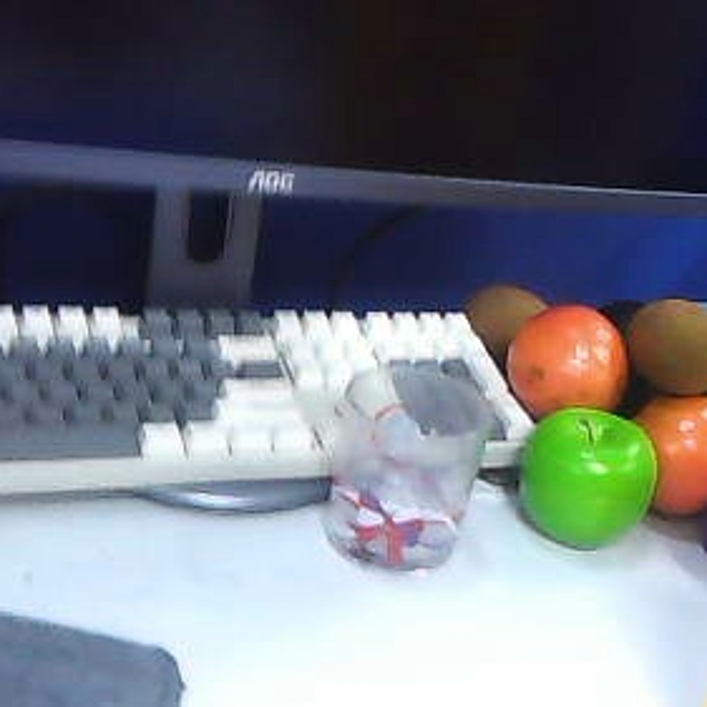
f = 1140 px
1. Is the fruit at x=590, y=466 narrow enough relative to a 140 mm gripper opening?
Yes
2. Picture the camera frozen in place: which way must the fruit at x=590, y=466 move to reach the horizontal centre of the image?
Left
